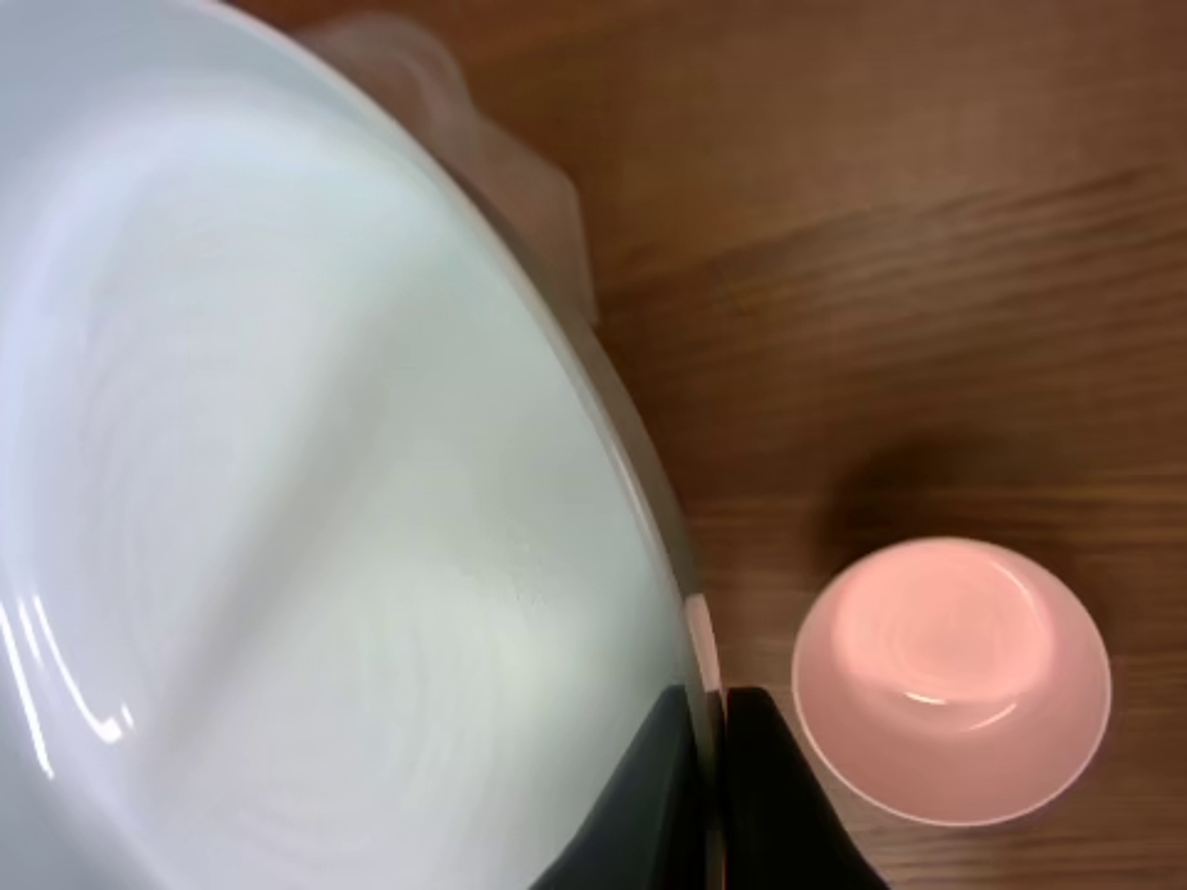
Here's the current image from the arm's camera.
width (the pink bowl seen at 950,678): 122 mm
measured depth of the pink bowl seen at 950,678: 359 mm
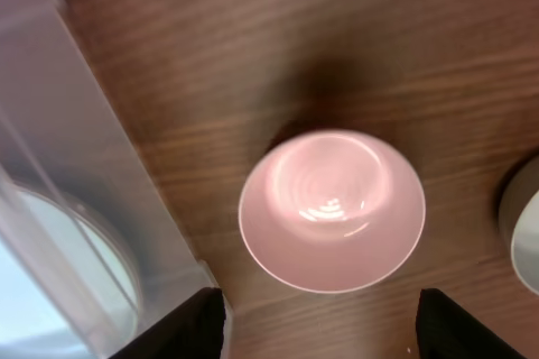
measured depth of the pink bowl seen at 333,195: 277 mm
